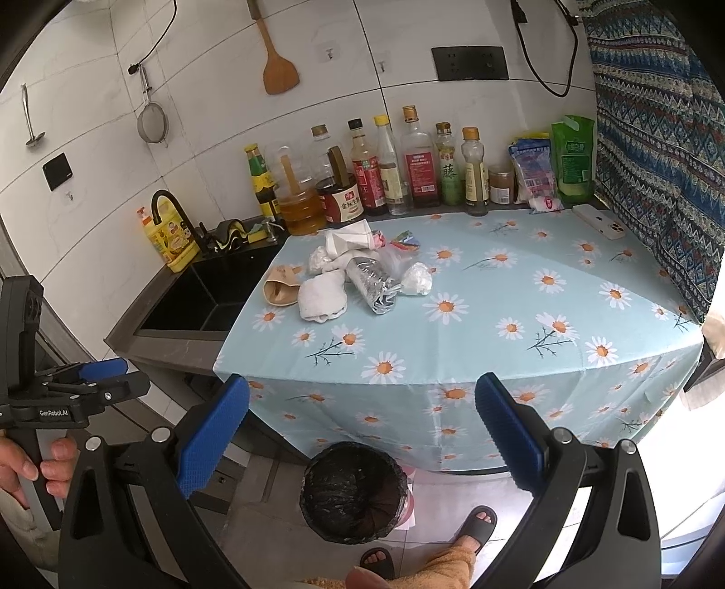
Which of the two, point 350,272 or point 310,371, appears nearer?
point 310,371

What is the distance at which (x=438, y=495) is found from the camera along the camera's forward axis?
847 mm

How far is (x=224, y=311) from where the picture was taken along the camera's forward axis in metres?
0.881

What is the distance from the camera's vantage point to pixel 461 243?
505mm

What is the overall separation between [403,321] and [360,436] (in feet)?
0.918

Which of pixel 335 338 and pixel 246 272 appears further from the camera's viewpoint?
pixel 246 272

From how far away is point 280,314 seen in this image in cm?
48.5

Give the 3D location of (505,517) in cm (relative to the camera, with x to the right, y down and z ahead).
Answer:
(54.9, 81.6, 69.6)

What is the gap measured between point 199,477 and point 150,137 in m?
1.021

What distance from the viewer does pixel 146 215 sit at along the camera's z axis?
0.672m

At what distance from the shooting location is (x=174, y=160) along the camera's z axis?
69.6 centimetres

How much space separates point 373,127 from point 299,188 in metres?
0.235

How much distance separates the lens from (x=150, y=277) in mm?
735

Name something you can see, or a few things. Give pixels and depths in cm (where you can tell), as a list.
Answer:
- black sink (217, 294): 88.8 cm
- phone (598, 221)
- black-lined bin (355, 491): 62.1 cm
- silver foil wrapper (374, 284): 40.0 cm
- crushed brown paper cup (282, 290): 49.2 cm
- daisy-print cloth (498, 290): 39.4 cm

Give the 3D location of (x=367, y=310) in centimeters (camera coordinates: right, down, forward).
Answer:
(1.2, 1.5, 43.9)

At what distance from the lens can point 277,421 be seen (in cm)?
53.6

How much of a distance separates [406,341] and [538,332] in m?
0.187

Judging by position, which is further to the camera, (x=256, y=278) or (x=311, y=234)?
(x=256, y=278)
